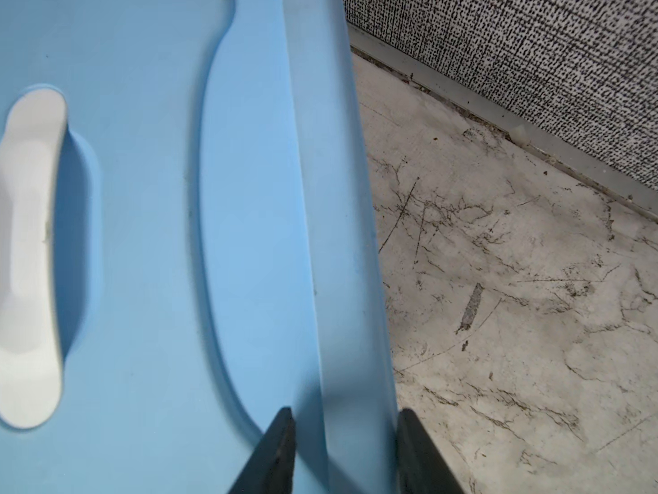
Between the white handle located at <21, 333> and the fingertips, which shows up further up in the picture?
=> the white handle located at <21, 333>
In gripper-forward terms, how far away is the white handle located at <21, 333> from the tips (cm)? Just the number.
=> 3.5
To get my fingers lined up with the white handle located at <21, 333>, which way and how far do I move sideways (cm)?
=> 12.9 to the left
